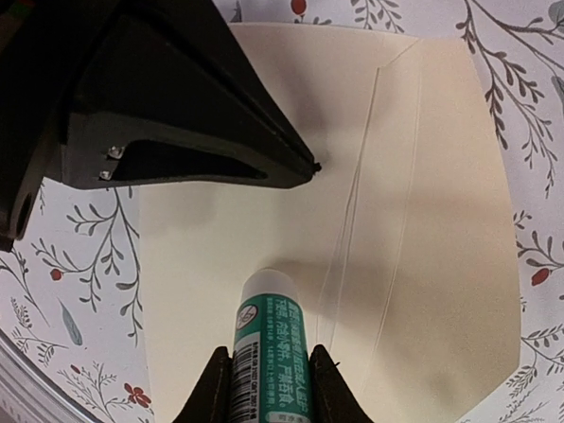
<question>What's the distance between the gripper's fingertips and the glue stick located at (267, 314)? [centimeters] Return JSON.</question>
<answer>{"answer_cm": 1.6}</answer>
